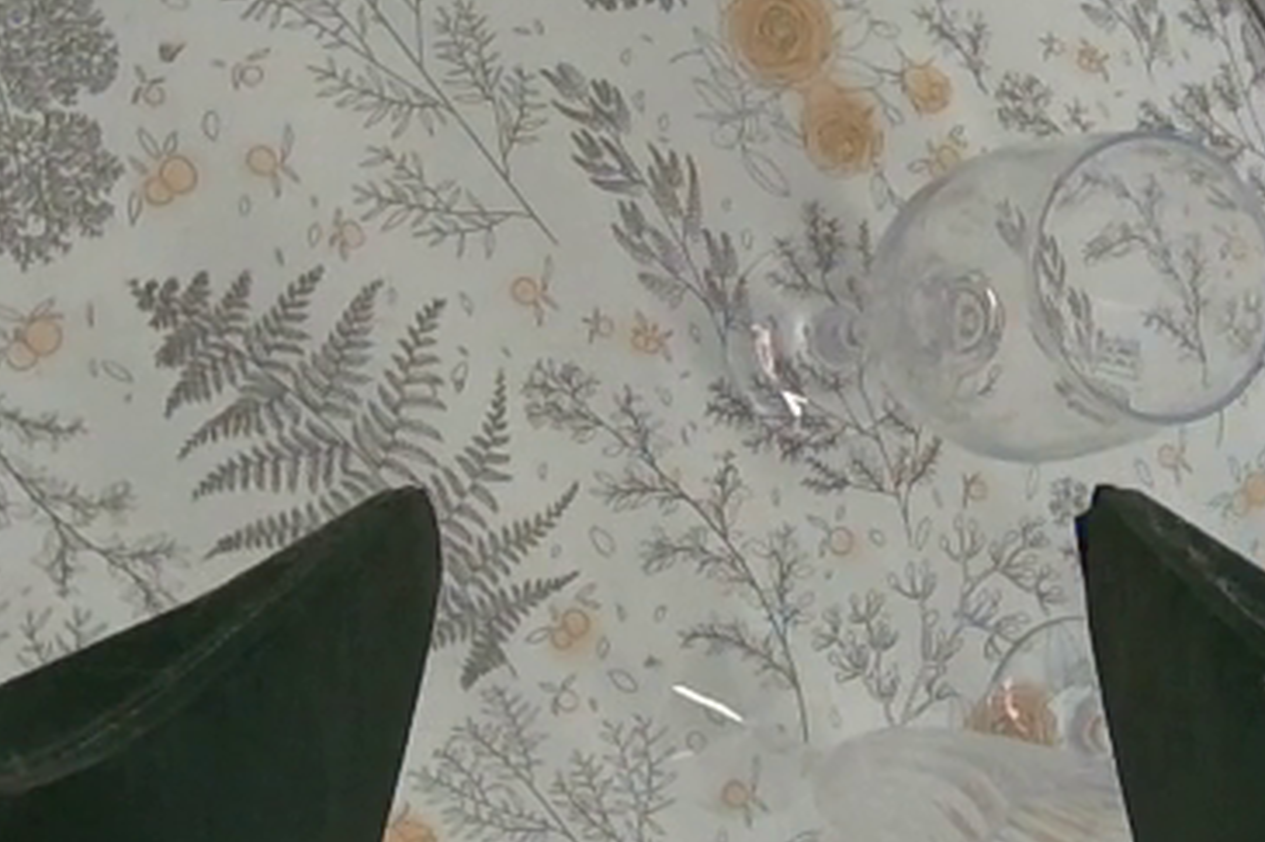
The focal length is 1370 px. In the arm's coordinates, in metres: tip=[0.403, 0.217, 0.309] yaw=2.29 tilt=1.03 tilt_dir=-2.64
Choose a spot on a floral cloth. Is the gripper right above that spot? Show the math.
Floral cloth: pixel (265, 60)
Going straight down, the gripper lands at: (446, 514)
Offset right in the image ≈ -0.059 m
Offset up in the image ≈ 0.137 m
Image right, in the arm's axes = (cos(yaw), sin(yaw)) = (cos(2.29), sin(2.29)) = (-0.659, 0.752)
Image up, in the arm's axes = (-sin(yaw), cos(yaw)) = (-0.752, -0.659)
Move = offset right · image right + offset up · image up = -0.059 · (-0.659, 0.752) + 0.137 · (-0.752, -0.659) = (-0.064, -0.135) m
New position = tip + move = (0.403, 0.217) + (-0.064, -0.135) = (0.339, 0.082) m
Distance to move = √((-0.064)² + (-0.135)²) = 0.149 m
Lined up (within 0.02 m)? 0.149 ≥ 0.02, so no
